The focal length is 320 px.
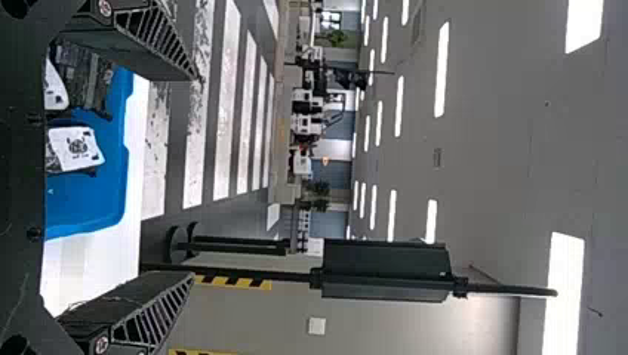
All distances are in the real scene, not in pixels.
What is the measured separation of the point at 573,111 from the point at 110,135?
2479 millimetres

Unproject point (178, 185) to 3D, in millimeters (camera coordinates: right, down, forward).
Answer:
(-1070, 74, 2517)

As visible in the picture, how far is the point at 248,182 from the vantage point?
15.862 feet

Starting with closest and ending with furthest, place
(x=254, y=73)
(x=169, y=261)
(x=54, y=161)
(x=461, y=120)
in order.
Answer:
(x=54, y=161)
(x=169, y=261)
(x=461, y=120)
(x=254, y=73)

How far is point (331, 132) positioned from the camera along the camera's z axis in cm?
1268.2

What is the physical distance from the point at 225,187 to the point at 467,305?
270.3cm

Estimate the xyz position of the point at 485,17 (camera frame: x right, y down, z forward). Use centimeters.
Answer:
(177.7, -166.4, 330.8)

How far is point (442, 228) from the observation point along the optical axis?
4072mm

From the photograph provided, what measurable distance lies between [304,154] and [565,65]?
7.94 m

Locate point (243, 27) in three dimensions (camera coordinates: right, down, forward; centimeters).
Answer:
(-88.7, -187.2, 400.0)

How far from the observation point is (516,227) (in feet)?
8.26

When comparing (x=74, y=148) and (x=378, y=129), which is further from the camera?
(x=378, y=129)

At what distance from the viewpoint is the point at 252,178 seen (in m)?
5.13

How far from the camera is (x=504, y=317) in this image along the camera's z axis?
2.42 meters

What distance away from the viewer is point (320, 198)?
1263.7 cm

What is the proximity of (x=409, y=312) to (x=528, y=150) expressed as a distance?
1546 mm

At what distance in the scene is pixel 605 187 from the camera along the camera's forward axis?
1734 millimetres

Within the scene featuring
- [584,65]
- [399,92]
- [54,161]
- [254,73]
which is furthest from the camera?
[399,92]

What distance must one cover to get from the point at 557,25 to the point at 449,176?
2.07 metres

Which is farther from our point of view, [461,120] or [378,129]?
[378,129]

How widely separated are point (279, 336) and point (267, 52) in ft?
15.39

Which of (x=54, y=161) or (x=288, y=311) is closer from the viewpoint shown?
(x=54, y=161)

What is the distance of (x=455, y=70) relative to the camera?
401.8 centimetres
